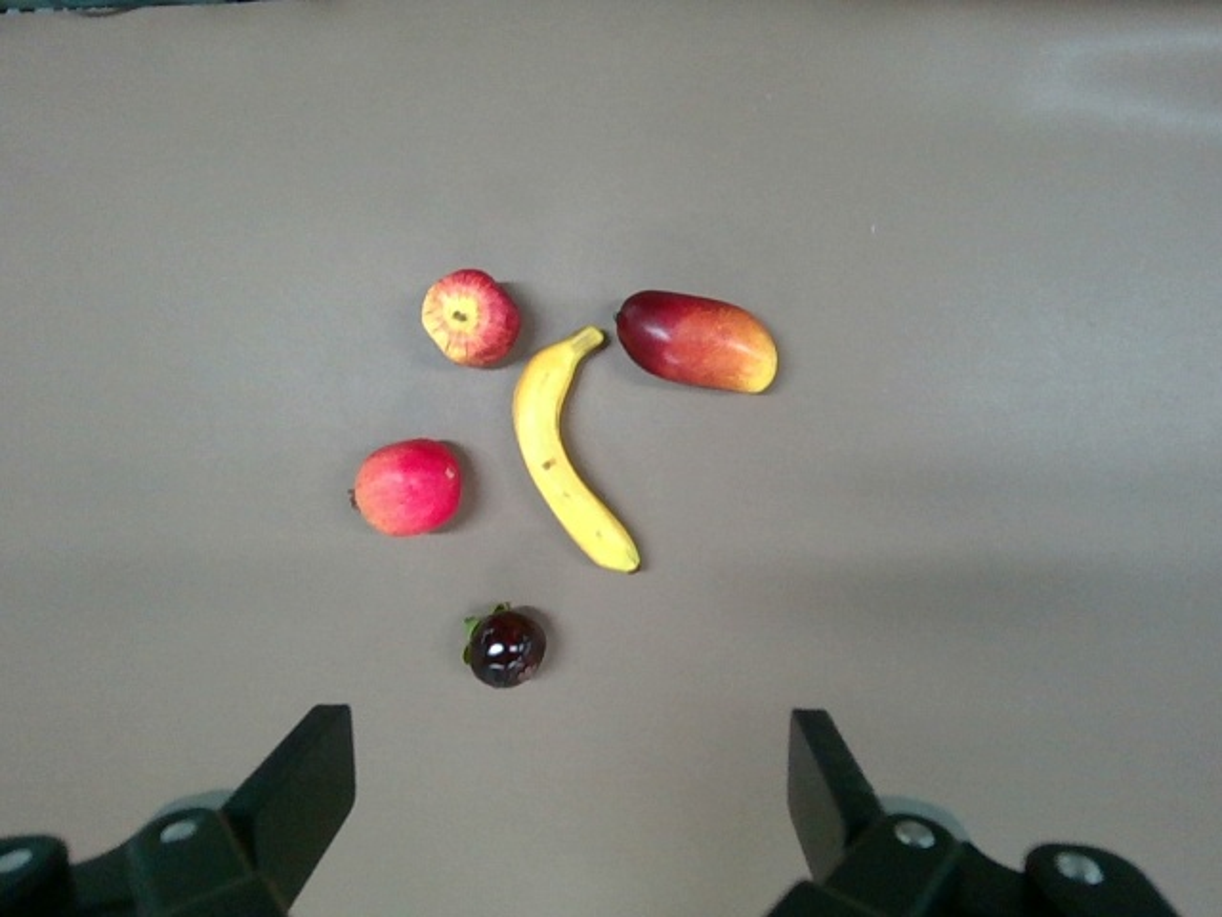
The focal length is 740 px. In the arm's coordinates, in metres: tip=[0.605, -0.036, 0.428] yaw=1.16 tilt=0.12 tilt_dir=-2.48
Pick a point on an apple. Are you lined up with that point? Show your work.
Apple: at (468, 316)
Going straight down, the gripper lands at: (661, 526)
Gap right in the picture ≈ -0.131 m
Gap up in the picture ≈ 0.161 m
Picture right, in the arm's axes = (cos(yaw), sin(yaw)) = (cos(1.16), sin(1.16)) = (0.399, 0.917)
Picture up, in the arm's axes = (-sin(yaw), cos(yaw)) = (-0.917, 0.399)
Move = gap right * picture right + gap up * picture up = -0.131 * (0.399, 0.917) + 0.161 * (-0.917, 0.399) = (-0.200, -0.056) m
Goal = tip + move = (0.605, -0.036) + (-0.200, -0.056) = (0.405, -0.092) m
Length of the move = sqrt((-0.200)^2 + (-0.056)^2) = 0.208 m
Lined up (within 0.02 m)? 0.208 >= 0.02, so no
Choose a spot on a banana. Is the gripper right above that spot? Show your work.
Banana: at (587, 520)
Going straight down, the gripper lands at: (661, 526)
Gap right in the picture ≈ -0.055 m
Gap up in the picture ≈ 0.009 m
Picture right, in the arm's axes = (cos(yaw), sin(yaw)) = (cos(1.16), sin(1.16)) = (0.399, 0.917)
Picture up, in the arm's axes = (-sin(yaw), cos(yaw)) = (-0.917, 0.399)
Move = gap right * picture right + gap up * picture up = -0.055 * (0.399, 0.917) + 0.009 * (-0.917, 0.399) = (-0.030, -0.047) m
Goal = tip + move = (0.605, -0.036) + (-0.030, -0.047) = (0.575, -0.083) m
Length of the move = sqrt((-0.030)^2 + (-0.047)^2) = 0.056 m
Lined up (within 0.02 m)? 0.056 >= 0.02, so no
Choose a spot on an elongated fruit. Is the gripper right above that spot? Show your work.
Elongated fruit: at (684, 339)
Going straight down, the gripper lands at: (661, 526)
Gap right in the picture ≈ 0.022 m
Gap up in the picture ≈ 0.139 m
Picture right, in the arm's axes = (cos(yaw), sin(yaw)) = (cos(1.16), sin(1.16)) = (0.399, 0.917)
Picture up, in the arm's axes = (-sin(yaw), cos(yaw)) = (-0.917, 0.399)
Move = gap right * picture right + gap up * picture up = 0.022 * (0.399, 0.917) + 0.139 * (-0.917, 0.399) = (-0.119, 0.076) m
Goal = tip + move = (0.605, -0.036) + (-0.119, 0.076) = (0.486, 0.040) m
Length of the move = sqrt((-0.119)^2 + 0.076^2) = 0.141 m
Lined up (within 0.02 m)? 0.141 >= 0.02, so no
